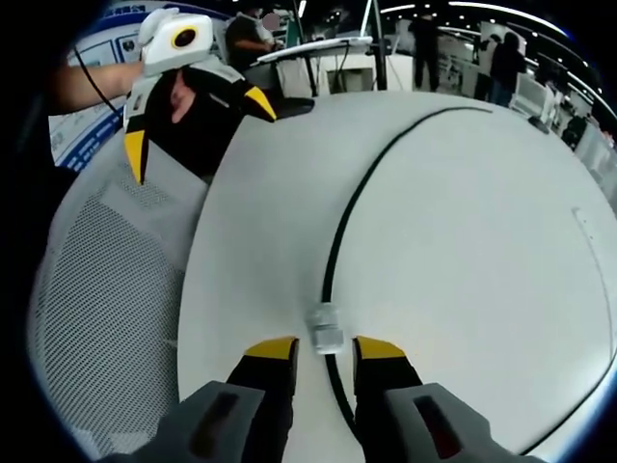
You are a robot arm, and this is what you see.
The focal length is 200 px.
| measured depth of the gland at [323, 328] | 4.5 inches |
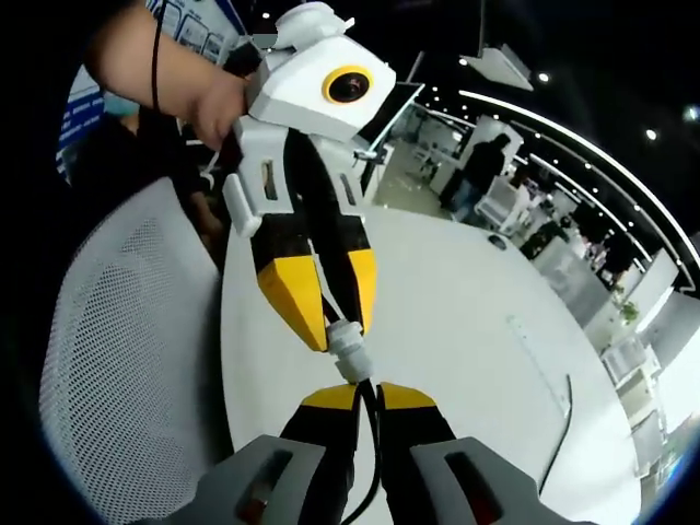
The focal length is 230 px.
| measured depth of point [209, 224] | 26.3 inches |
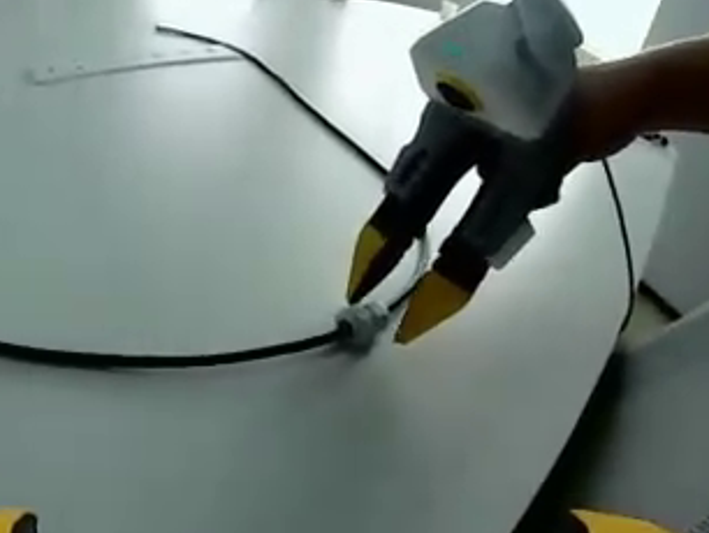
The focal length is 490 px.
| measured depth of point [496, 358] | 12.4 inches |
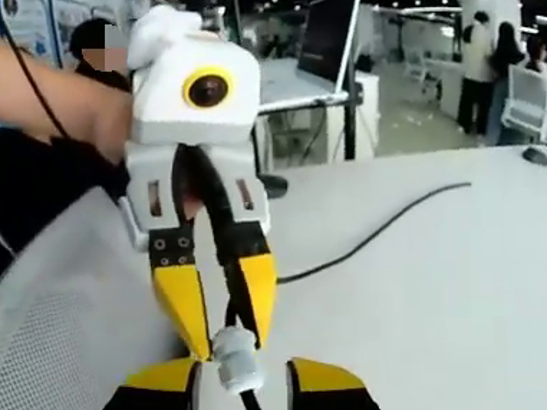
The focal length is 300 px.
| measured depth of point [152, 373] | 3.3 inches |
